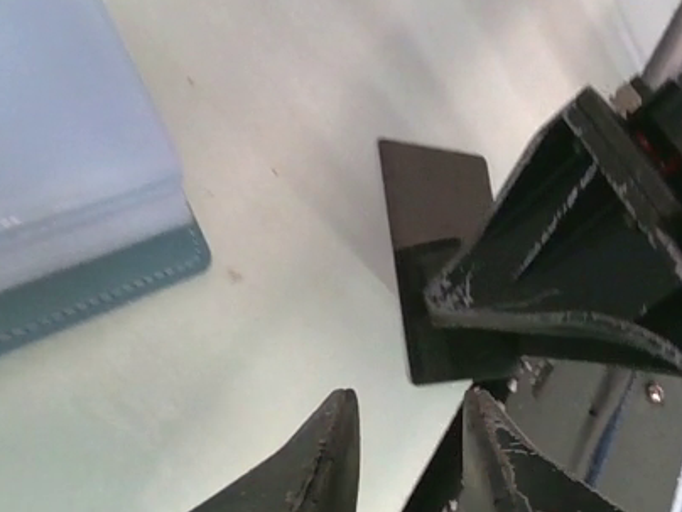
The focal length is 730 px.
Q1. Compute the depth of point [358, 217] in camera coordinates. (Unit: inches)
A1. 9.3 inches.

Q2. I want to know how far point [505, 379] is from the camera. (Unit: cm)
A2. 26.2 centimetres.

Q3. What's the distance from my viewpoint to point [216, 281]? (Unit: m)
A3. 0.197 metres.

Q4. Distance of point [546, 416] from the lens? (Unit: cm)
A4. 27.2 centimetres.

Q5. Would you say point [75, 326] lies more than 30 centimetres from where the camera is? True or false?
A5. False.

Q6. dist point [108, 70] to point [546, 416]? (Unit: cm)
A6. 19.3 centimetres.

